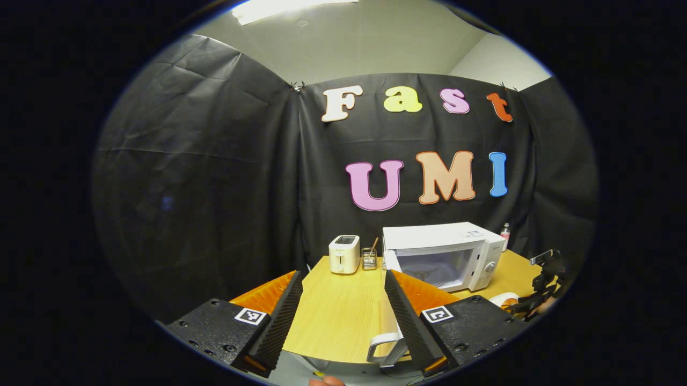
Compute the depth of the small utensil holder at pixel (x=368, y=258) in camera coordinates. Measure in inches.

30 in

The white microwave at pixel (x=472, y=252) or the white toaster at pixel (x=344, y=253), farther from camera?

the white toaster

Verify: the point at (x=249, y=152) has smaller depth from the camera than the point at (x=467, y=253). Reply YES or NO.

NO

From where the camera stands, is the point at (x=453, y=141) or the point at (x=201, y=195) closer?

the point at (x=201, y=195)

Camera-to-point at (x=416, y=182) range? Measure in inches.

33 in

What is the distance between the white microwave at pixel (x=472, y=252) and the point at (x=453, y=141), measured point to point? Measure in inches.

28 in

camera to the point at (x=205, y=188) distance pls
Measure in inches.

17 in

